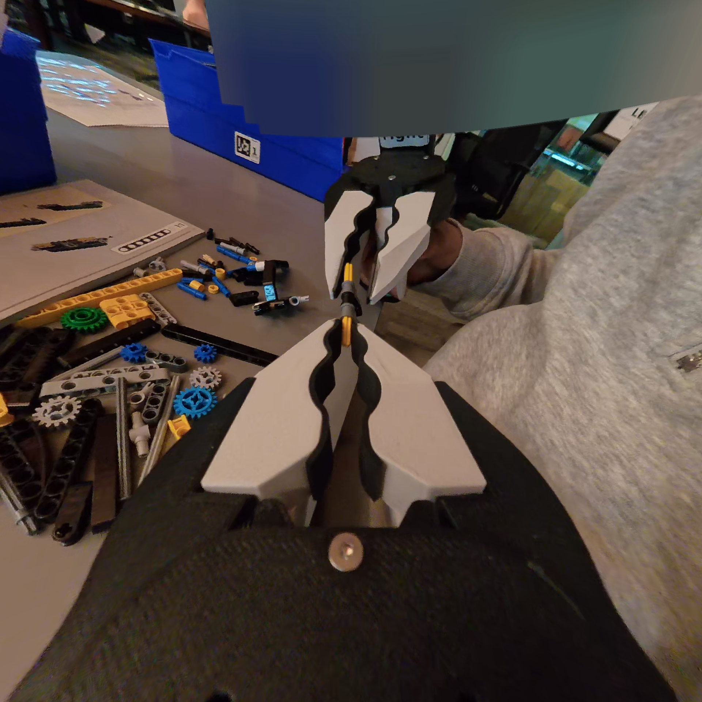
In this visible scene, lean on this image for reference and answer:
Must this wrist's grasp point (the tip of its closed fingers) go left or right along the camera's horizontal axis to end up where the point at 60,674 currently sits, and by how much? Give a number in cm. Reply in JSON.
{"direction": "left", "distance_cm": 4.0}

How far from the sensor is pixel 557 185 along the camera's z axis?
3630mm

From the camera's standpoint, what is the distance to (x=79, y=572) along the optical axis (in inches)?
4.41

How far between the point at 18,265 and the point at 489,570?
293mm

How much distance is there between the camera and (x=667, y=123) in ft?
0.62

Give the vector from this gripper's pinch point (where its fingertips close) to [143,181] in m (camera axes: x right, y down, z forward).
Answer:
(-0.233, -0.176, 0.178)

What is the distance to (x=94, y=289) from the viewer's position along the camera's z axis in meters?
0.21

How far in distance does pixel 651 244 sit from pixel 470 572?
0.673 ft

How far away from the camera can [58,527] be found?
0.369 ft

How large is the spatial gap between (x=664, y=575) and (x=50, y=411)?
261 millimetres

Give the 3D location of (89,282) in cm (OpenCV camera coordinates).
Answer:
(-17.7, -4.6, 19.9)

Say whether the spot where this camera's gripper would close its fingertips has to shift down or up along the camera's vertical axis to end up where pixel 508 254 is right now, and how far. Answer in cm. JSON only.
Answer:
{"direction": "up", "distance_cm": 8.3}

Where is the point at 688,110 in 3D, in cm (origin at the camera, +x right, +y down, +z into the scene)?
(20.5, -14.6, 17.9)

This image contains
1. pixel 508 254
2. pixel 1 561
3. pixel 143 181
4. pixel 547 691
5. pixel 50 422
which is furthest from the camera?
pixel 143 181

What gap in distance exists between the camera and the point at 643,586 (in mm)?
106

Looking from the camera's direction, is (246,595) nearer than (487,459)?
Yes

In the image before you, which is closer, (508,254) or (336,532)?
(336,532)

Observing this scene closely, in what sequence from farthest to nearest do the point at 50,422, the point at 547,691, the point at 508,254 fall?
1. the point at 508,254
2. the point at 50,422
3. the point at 547,691

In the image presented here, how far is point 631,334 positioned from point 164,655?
0.21 metres

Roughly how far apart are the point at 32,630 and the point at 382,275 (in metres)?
0.20

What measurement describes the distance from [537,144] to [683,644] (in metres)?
2.47

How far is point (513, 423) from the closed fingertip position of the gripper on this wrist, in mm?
111

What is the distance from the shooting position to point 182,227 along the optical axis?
0.28 metres

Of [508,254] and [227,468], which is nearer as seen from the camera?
[227,468]

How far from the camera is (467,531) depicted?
0.06m

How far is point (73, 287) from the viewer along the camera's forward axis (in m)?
0.19

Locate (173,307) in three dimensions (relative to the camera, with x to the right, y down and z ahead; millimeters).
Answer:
(-132, -32, 218)
